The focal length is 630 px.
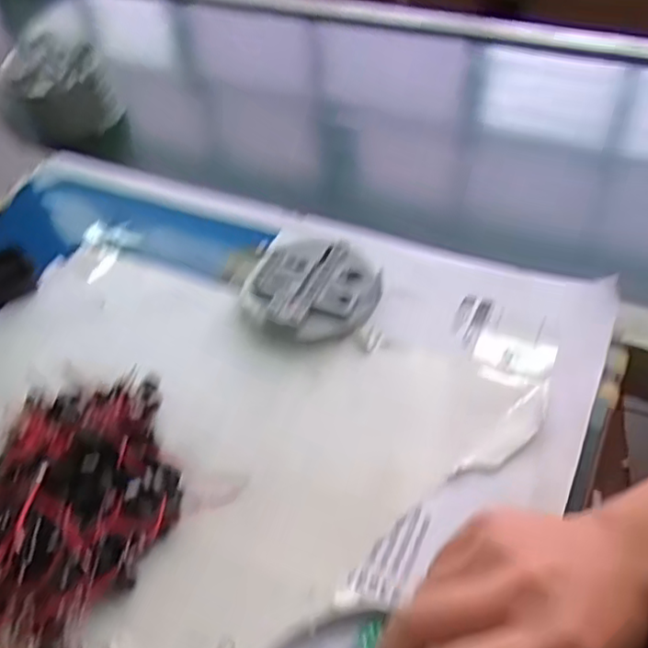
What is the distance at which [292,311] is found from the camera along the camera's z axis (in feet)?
1.518

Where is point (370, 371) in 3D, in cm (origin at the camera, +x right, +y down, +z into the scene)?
(3.4, 3.5, 45.4)

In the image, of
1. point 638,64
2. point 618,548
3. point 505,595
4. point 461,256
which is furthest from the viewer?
point 638,64

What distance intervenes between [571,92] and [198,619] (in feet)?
2.247

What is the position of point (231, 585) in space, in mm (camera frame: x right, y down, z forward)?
(-54, 152, 363)

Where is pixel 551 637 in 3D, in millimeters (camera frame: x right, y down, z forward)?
(84, 116, 228)

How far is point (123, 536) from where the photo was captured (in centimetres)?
36.3

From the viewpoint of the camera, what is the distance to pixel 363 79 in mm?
1068

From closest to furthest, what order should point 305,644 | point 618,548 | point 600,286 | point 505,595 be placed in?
point 505,595 < point 618,548 < point 305,644 < point 600,286

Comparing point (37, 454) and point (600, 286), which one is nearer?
point (37, 454)

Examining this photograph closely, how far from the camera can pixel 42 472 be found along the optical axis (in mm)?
362

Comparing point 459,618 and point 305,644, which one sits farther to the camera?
point 305,644

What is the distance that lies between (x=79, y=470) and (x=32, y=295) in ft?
0.666

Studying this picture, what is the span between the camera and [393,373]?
45.0cm

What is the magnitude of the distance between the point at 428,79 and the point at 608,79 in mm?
328

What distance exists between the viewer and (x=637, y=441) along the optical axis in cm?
61.3

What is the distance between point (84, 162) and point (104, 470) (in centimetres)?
38.3

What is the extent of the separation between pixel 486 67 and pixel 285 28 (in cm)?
40.3

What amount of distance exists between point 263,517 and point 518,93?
618 millimetres

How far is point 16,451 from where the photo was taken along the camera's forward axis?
14.99 inches

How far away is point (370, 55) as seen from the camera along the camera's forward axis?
37.42 inches

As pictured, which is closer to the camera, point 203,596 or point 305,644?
point 305,644

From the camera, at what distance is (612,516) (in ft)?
0.983
